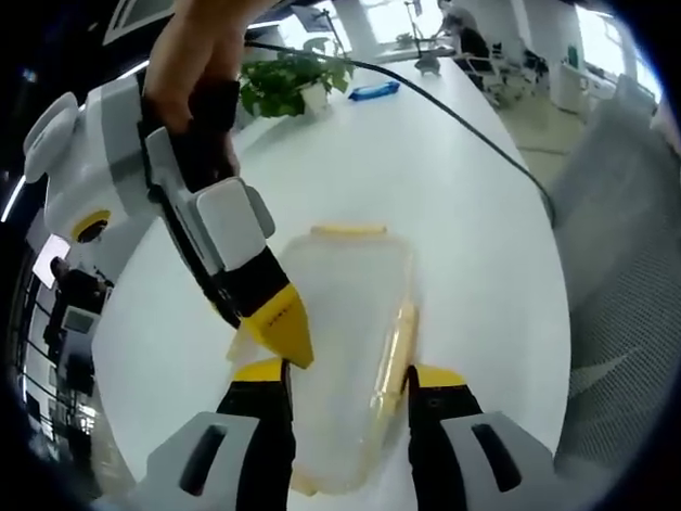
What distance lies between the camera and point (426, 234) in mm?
237

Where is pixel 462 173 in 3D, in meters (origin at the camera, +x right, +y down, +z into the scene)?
(0.172, -0.117, 0.277)

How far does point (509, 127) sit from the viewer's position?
1728 mm

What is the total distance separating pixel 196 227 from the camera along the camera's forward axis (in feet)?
0.217

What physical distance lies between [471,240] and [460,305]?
0.076 metres

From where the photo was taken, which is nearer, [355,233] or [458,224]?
[458,224]

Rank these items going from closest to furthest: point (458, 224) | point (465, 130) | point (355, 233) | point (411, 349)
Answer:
point (411, 349) < point (458, 224) < point (355, 233) < point (465, 130)

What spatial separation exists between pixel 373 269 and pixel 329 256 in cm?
5.8

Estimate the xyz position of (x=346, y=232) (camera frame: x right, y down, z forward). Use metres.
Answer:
(0.007, -0.028, 0.279)

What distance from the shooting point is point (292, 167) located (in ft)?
1.509

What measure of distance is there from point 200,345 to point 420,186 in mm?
368

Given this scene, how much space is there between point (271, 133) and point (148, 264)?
61.9 cm

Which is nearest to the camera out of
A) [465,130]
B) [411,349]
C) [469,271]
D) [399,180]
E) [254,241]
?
[254,241]

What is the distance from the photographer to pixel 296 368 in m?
0.195

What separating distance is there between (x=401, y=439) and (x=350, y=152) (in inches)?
17.41

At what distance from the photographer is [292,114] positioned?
63.6 centimetres

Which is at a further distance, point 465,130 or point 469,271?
point 465,130

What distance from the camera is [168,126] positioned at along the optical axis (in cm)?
6.4

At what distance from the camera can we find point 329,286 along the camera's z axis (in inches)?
9.45

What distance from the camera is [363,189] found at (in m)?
0.324

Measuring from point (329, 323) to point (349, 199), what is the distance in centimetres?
18.2

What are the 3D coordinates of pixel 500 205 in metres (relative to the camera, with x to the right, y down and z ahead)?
(0.191, -0.060, 0.222)

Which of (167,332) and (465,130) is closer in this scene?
(167,332)
